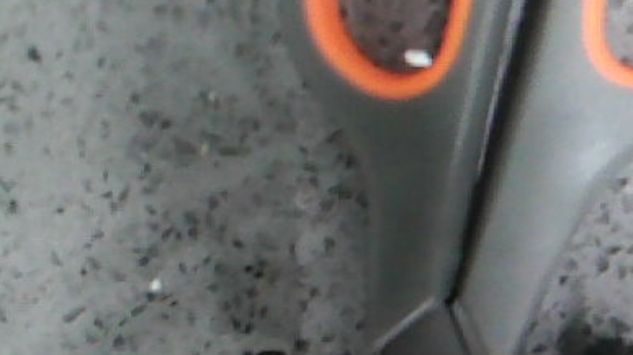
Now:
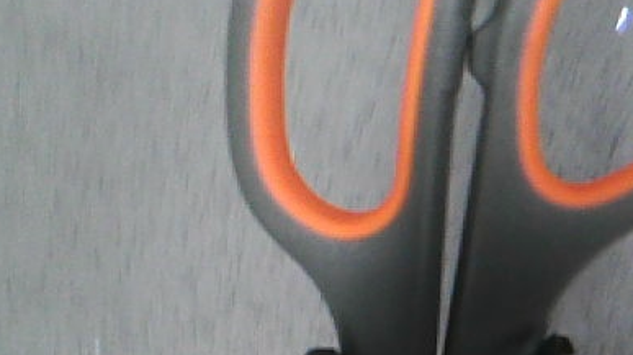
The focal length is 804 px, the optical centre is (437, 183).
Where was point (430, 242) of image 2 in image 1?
moved
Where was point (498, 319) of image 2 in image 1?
moved
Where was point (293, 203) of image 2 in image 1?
moved
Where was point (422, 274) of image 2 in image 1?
moved
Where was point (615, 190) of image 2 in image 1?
moved
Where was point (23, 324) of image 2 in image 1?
out of view
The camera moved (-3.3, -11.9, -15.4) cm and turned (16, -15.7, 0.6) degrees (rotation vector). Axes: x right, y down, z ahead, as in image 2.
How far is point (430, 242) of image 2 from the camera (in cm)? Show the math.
In image 1: it moved, so can't triangulate
Depth by eye ~ 11.7 cm
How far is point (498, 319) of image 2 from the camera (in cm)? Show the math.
In image 1: it moved, so can't triangulate
Depth by eye ~ 11.6 cm
